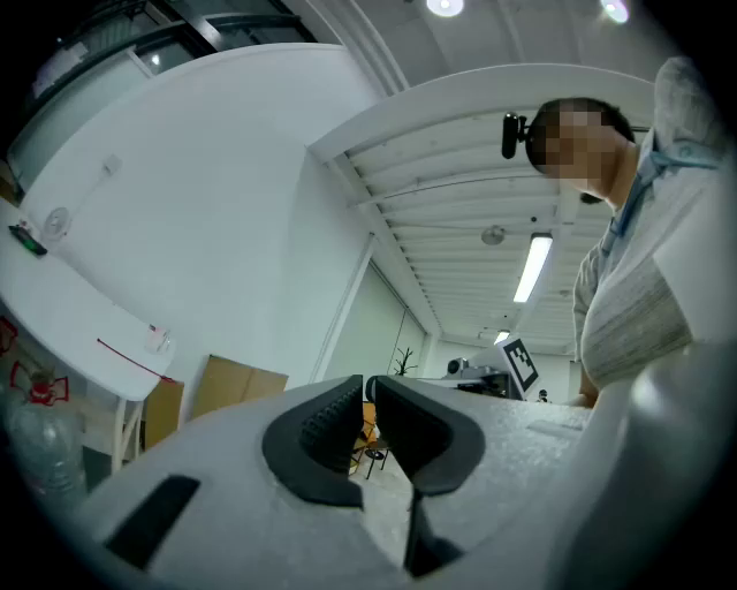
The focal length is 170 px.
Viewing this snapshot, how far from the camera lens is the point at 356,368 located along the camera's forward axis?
2.15 m

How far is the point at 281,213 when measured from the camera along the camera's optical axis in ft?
3.70

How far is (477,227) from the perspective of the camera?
1.70 m

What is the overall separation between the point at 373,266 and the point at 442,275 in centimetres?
115.7

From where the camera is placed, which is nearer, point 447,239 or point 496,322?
point 447,239

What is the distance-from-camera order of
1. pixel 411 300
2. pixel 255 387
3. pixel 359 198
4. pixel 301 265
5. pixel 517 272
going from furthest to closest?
pixel 411 300 > pixel 517 272 > pixel 359 198 > pixel 301 265 > pixel 255 387

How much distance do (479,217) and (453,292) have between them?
5.344 feet

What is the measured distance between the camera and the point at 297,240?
126.1cm

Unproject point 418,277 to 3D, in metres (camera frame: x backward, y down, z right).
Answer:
(-2.925, -0.239, 0.847)

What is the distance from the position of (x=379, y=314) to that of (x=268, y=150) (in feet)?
7.52

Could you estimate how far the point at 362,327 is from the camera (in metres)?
2.23

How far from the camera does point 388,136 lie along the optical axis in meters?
1.22

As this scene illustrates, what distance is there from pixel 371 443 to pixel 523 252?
2.85 m

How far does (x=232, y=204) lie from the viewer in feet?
2.76

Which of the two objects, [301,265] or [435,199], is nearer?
[301,265]

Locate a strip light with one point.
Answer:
(533, 267)

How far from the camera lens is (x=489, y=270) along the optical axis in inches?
84.88

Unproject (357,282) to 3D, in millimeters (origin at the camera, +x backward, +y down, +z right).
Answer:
(-1840, -87, -125)
